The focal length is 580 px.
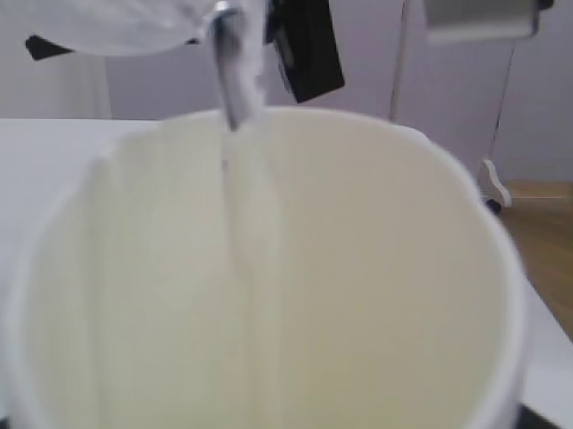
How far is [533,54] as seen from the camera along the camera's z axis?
5.602ft

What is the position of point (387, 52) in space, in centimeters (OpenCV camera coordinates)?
(27.9, -45.0, 162.4)

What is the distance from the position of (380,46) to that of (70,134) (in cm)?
129.4

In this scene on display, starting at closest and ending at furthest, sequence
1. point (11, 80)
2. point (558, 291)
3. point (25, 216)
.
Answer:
point (25, 216)
point (11, 80)
point (558, 291)

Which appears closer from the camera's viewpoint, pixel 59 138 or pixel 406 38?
pixel 59 138

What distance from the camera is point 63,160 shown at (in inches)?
16.35

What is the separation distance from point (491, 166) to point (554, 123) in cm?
23.0

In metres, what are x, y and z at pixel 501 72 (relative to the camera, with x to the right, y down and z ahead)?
(0.620, -0.411, 1.714)

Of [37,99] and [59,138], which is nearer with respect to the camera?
[59,138]

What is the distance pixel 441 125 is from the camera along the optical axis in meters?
1.773

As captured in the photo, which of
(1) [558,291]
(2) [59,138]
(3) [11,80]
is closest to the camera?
(2) [59,138]

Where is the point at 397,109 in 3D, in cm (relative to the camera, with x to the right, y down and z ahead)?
(32.7, -31.1, 172.5)

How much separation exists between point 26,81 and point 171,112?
0.583 m

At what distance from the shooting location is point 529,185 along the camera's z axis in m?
1.928

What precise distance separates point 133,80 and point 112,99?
76 mm

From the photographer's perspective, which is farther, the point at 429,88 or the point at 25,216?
the point at 429,88

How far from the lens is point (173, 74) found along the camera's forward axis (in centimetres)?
147.7

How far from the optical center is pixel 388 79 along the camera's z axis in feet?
5.459

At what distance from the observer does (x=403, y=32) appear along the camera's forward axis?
1595mm

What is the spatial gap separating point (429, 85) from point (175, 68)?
0.735 metres

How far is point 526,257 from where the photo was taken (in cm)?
163.0

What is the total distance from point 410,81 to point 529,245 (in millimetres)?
574

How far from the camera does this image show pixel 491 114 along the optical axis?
1.779 meters
